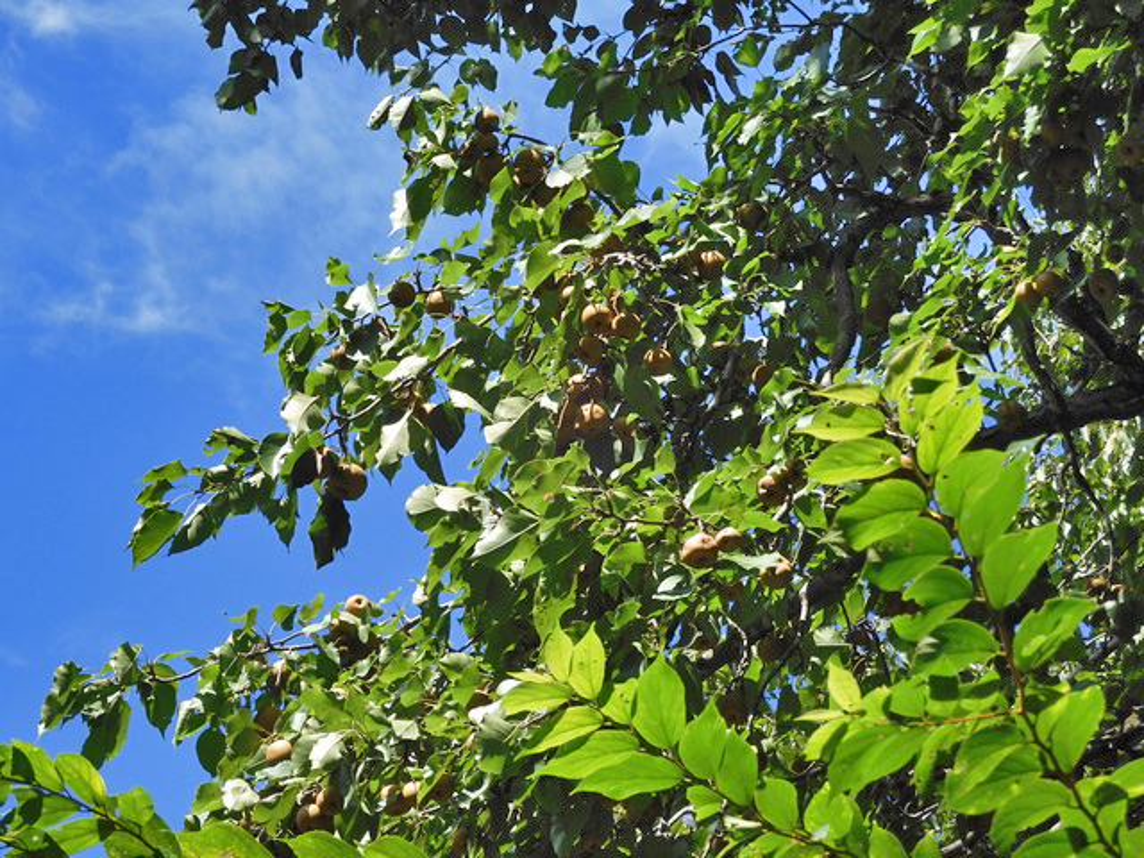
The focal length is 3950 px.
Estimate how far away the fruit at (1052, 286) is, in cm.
670.0
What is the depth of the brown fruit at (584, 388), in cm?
670.0
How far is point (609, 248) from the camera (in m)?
5.926
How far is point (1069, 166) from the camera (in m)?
6.769
